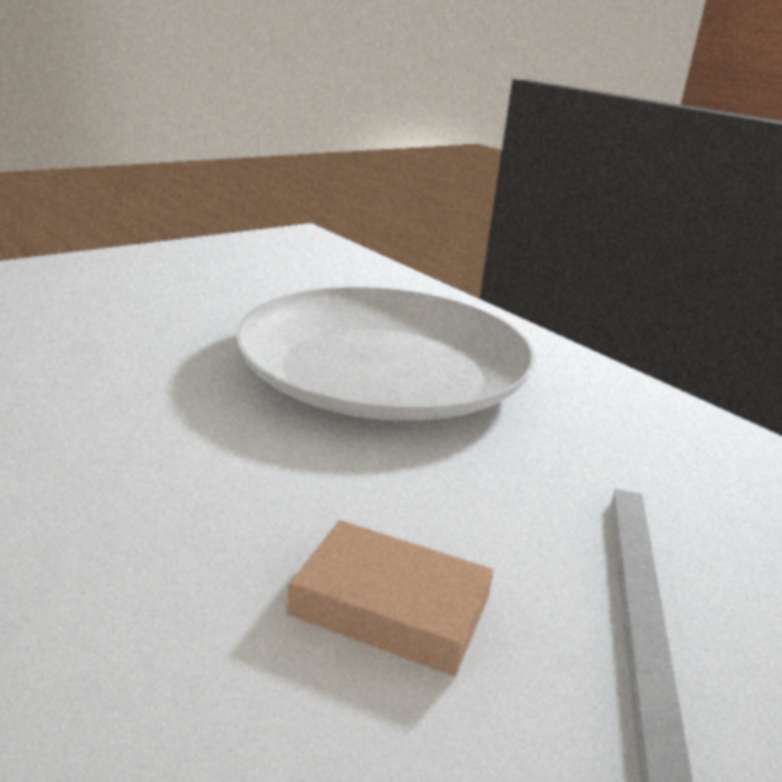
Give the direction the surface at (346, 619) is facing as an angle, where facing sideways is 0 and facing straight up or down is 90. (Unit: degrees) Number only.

0

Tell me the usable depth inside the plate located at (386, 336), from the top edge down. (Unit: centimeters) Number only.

2

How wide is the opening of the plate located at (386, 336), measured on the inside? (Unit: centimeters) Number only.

18

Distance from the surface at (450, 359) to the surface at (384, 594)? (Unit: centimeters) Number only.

25

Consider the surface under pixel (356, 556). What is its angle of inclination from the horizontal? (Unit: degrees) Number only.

0

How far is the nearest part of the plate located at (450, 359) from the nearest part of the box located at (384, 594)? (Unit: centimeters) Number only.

9

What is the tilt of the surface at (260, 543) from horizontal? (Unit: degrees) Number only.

0

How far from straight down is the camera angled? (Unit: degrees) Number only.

63

